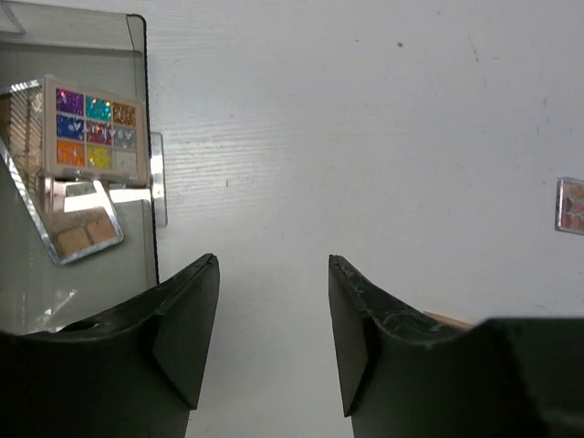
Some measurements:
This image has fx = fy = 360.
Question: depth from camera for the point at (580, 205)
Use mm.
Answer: 486 millimetres

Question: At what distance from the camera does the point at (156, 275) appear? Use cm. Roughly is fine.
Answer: 31 centimetres

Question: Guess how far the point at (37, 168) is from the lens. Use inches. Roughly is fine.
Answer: 10 inches

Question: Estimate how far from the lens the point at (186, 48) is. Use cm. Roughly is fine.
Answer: 32 centimetres

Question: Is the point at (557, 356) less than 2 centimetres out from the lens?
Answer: no

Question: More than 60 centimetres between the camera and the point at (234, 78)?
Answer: no

